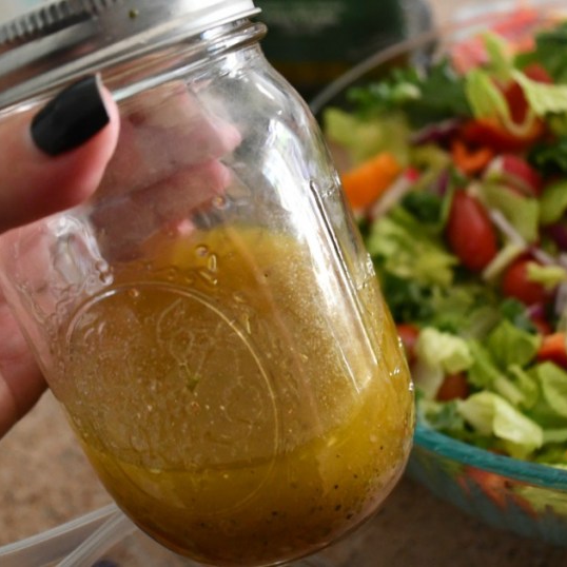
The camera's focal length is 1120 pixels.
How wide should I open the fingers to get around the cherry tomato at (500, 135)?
1.9 cm
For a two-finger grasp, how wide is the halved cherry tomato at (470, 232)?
1.8 cm
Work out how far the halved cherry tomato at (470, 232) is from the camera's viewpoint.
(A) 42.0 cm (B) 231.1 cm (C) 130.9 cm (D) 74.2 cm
A
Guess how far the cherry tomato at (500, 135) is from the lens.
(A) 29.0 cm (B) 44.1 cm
B
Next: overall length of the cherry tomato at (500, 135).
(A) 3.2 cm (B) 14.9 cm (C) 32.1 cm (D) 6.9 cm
A
